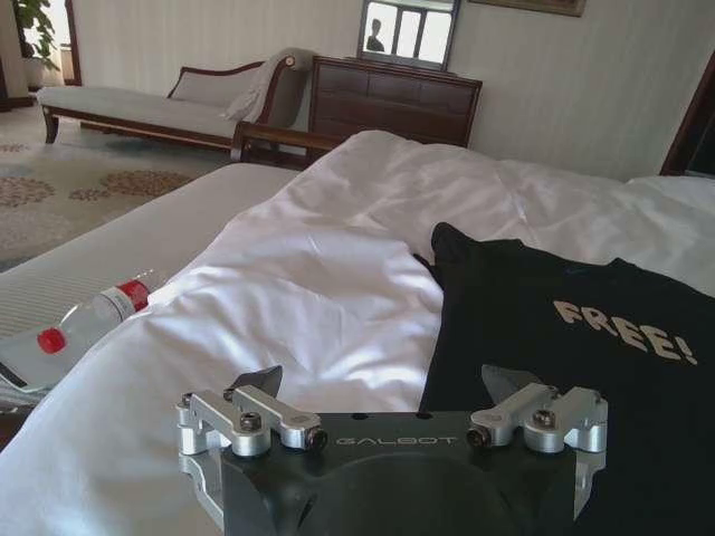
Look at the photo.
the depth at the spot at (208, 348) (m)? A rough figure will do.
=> 0.36 m or so.
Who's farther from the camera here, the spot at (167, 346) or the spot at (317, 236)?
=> The more distant is the spot at (317, 236).
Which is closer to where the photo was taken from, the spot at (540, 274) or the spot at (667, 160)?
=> The spot at (540, 274) is the nearer one.
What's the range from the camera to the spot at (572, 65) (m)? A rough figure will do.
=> Approximately 3.22 m.
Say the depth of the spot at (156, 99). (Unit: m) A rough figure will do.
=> I'd say 3.39 m.
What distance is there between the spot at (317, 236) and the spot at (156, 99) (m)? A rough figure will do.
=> About 3.49 m, straight-line.
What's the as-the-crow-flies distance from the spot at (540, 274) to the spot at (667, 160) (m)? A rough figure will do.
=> I'd say 3.49 m.
